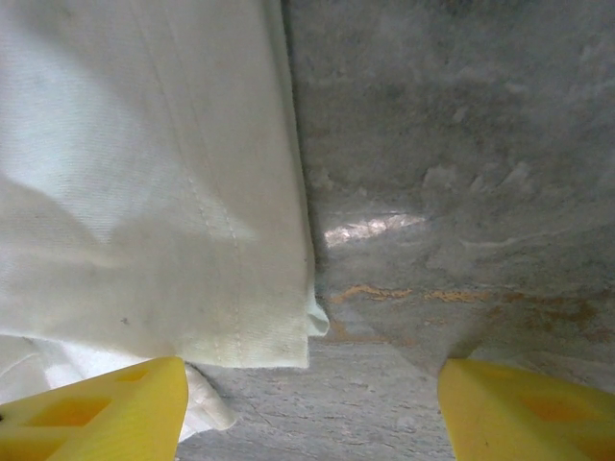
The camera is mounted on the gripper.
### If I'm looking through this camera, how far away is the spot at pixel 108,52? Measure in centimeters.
6.4

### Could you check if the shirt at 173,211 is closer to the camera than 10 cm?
Yes.

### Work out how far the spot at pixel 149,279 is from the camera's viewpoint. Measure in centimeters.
9.5

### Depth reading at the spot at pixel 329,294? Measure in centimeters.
8.6

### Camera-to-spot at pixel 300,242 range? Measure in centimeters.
7.7

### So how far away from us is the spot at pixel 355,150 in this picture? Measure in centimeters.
6.3

